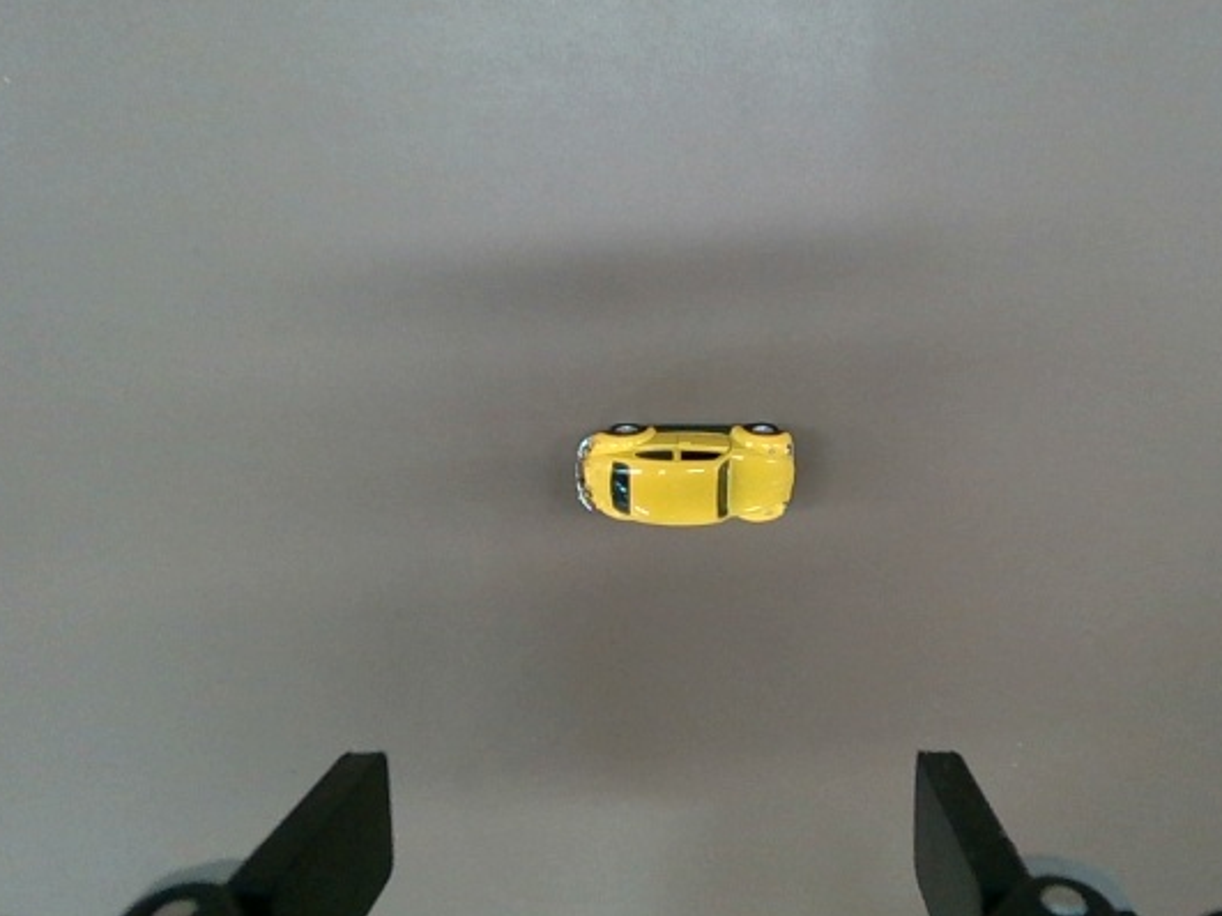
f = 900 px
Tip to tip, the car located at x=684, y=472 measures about 108 mm.
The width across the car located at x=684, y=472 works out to 49 mm.
